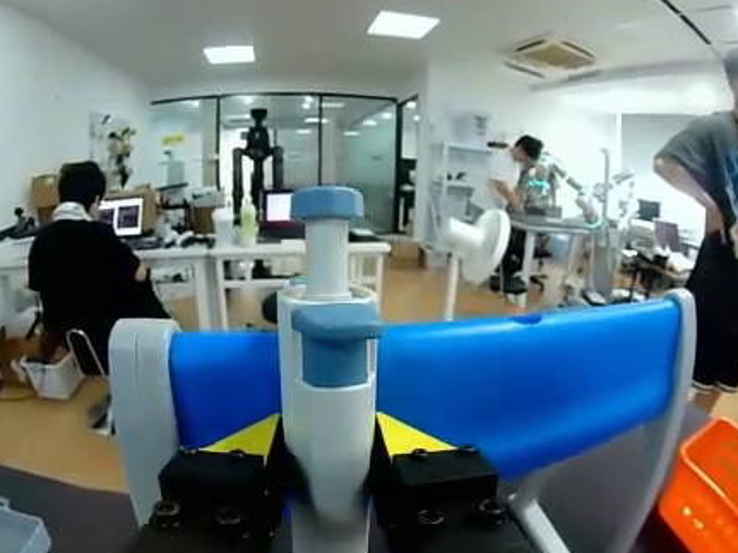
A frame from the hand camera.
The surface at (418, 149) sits 473 cm from the camera.
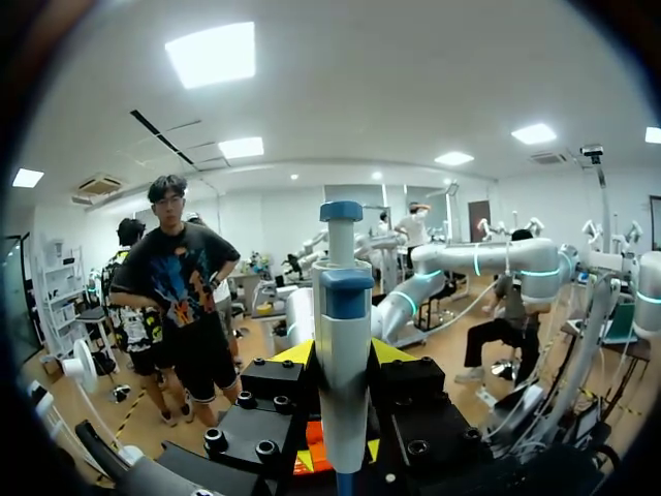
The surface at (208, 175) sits 303 cm from the camera.
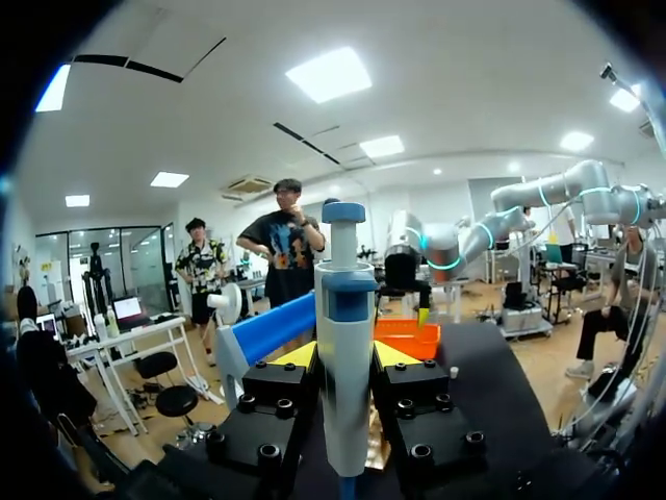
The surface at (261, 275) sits 382 cm from the camera.
